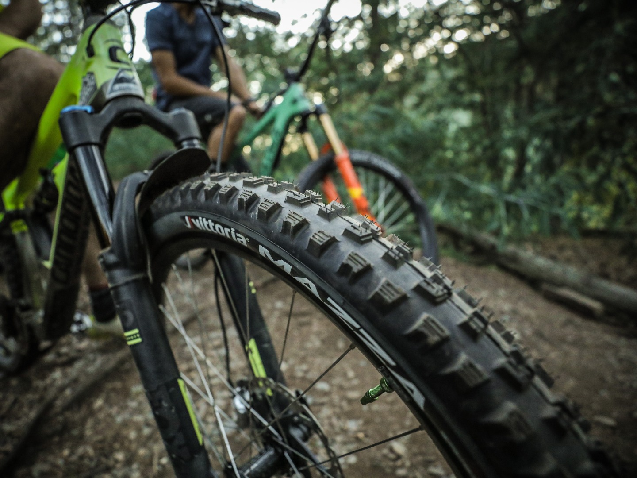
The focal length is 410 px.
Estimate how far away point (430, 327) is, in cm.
55.6
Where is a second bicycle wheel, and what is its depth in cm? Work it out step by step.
Pixel: (381, 198)
Edge pixels: (319, 158), (435, 233)
Size in pixels = √((435 - 319)² + (233 - 158)²) = 138 px
True size ≈ 59.4 cm
Depth = focal length × true size / size in pixels = 410 × 59.4 / 138 = 176.5 cm
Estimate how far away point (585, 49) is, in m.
2.132
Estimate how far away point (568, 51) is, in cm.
224.7
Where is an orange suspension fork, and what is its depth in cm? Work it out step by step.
Pixel: (345, 167)
Edge pixels: (322, 114), (372, 220)
Size in pixels = √((372 - 322)² + (220 - 114)²) = 117 px
True size ≈ 46.1 cm
Depth = focal length × true size / size in pixels = 410 × 46.1 / 117 = 161.5 cm
